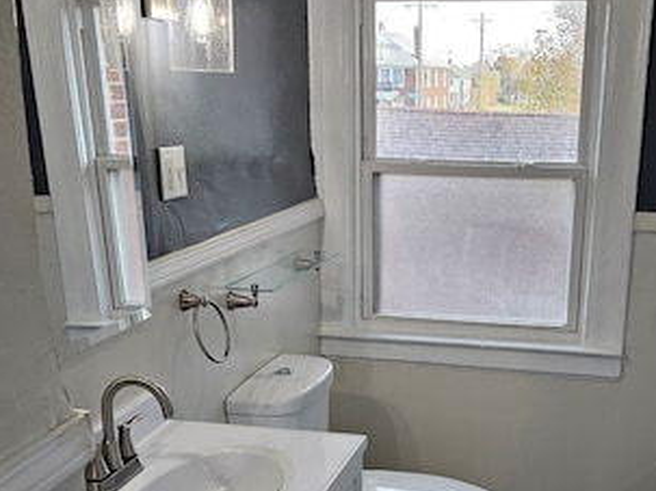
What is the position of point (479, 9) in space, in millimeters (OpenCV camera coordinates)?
(447, -684, 2648)

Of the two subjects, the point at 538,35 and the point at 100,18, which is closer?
the point at 100,18

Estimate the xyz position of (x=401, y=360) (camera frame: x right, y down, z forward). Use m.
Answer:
(0.24, 0.37, 2.88)

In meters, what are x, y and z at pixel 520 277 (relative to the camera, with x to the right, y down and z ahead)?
(0.61, 0.10, 2.77)

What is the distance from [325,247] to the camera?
2.90 m

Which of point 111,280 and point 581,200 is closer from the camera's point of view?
point 111,280

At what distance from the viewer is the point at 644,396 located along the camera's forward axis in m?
2.64

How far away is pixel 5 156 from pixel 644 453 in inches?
91.0

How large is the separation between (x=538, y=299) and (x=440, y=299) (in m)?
0.32

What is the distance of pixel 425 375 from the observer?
2.87 metres

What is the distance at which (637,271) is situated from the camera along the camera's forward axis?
2594 millimetres

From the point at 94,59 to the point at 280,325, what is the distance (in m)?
1.09

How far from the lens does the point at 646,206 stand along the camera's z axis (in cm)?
256

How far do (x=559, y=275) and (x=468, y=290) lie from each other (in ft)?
0.97

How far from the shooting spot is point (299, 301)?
276cm

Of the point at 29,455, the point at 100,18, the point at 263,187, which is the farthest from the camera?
the point at 263,187

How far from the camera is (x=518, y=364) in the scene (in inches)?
108

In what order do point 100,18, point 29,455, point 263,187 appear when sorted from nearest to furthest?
point 29,455 → point 100,18 → point 263,187

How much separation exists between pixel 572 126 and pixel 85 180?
59.3 inches

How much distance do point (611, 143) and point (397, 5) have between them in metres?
0.76

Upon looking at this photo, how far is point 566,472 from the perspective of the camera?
9.05 feet

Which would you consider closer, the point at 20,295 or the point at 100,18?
the point at 20,295

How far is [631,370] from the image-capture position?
264 cm
